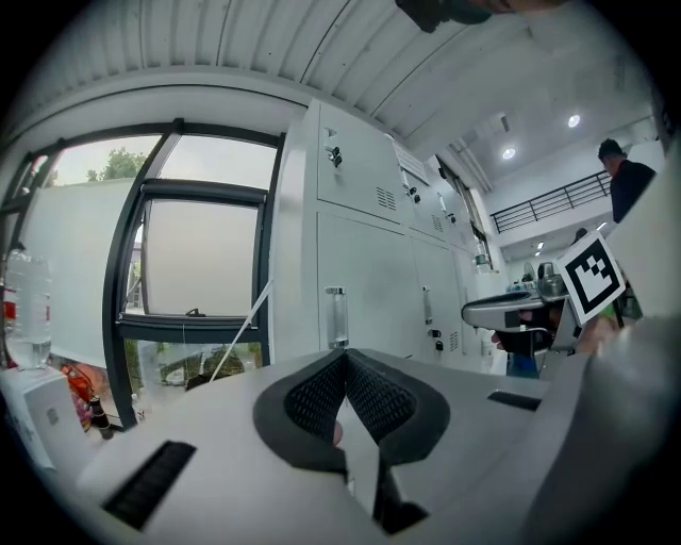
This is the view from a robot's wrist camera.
[request] Camera distance of pixel (432, 258)? Answer in centimeters. Format: JSON
[reply] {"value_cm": 48.4}
[request] is the camera less than 30 centimeters away from pixel (399, 148)
Format: JSON
[reply] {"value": false}
[request] which one is more distant pixel (339, 242) or pixel (216, 218)
Format: JSON
[reply] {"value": "pixel (216, 218)"}
[request] Let me know the depth of pixel (439, 192). Answer in centimeters. Format: JSON
[reply] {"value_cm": 67.5}
[request] In this picture, how far from the camera is pixel (451, 175)? Answer in centimeters. Format: JSON
[reply] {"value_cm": 391.9}
